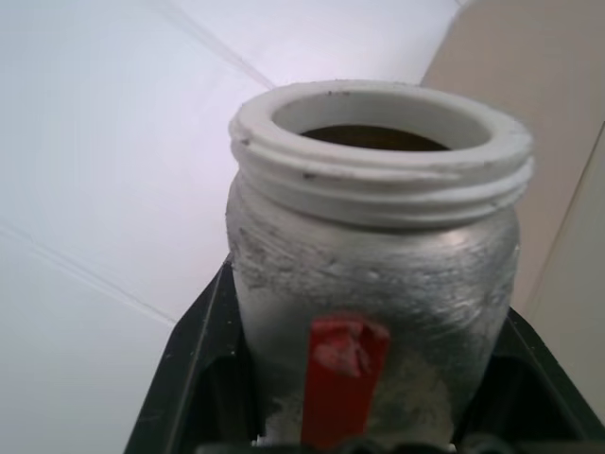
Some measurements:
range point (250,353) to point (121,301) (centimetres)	50.2
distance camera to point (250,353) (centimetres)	6.4
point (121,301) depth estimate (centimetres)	50.0
